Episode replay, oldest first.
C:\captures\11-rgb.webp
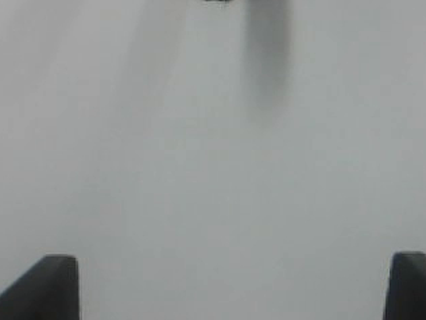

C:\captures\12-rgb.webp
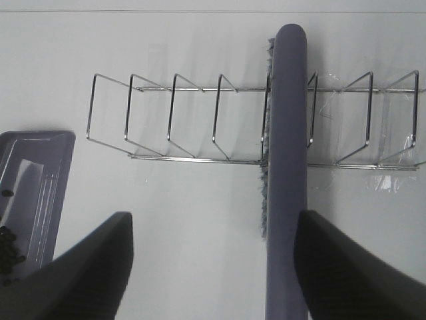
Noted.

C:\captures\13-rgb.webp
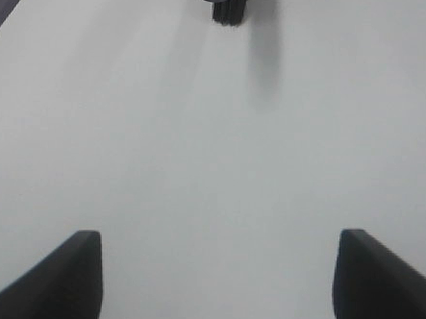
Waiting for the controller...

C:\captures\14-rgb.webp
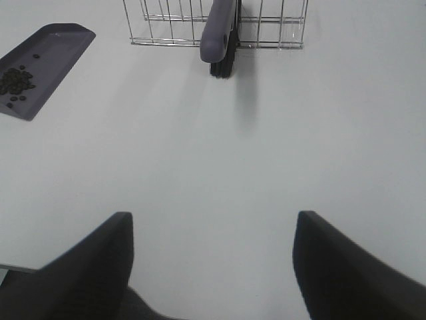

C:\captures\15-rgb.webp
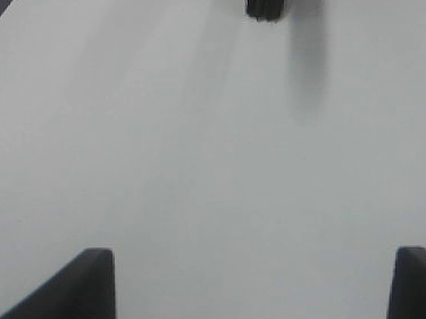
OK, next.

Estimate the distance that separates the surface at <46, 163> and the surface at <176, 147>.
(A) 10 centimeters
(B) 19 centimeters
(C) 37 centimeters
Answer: A
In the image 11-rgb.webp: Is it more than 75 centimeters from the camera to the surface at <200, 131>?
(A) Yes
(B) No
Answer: B
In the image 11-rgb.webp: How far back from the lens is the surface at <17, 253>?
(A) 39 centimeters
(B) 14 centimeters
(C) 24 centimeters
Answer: A
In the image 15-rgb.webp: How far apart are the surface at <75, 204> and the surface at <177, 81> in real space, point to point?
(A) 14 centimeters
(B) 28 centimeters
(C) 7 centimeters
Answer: A
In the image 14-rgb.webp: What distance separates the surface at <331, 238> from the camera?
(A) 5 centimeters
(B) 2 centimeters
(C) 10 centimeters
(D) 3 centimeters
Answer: C
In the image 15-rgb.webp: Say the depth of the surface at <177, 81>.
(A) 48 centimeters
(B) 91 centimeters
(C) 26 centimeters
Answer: A
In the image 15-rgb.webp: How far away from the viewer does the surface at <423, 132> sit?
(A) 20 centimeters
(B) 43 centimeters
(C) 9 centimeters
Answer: B
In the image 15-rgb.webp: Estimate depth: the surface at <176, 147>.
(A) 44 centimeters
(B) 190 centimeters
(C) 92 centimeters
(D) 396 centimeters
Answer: A
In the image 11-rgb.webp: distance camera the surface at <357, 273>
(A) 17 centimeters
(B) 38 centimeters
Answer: B
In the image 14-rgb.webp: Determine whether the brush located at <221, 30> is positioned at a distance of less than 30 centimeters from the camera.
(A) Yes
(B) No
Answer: B
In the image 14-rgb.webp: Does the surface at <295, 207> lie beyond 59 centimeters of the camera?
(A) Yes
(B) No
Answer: B
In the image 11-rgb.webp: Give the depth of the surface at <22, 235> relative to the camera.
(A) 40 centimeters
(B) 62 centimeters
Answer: A
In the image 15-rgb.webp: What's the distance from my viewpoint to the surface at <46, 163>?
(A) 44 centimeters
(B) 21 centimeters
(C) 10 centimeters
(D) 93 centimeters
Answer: A
